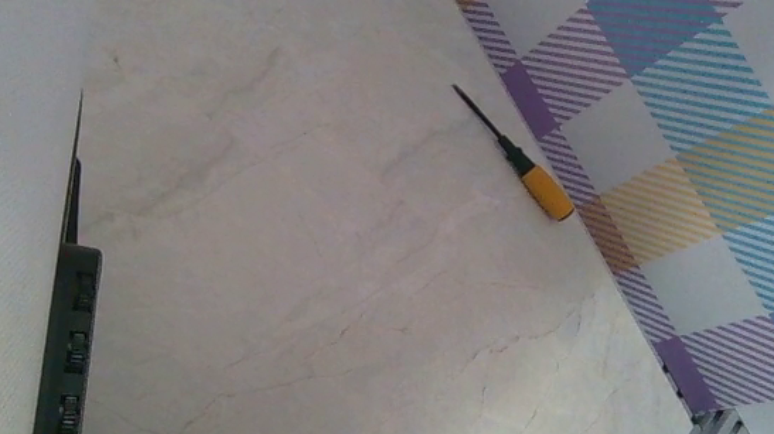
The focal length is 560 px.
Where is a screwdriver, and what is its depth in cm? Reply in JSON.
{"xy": [536, 180], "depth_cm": 51.0}
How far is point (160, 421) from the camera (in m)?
0.294
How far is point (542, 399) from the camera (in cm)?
44.2
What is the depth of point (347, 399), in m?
0.355
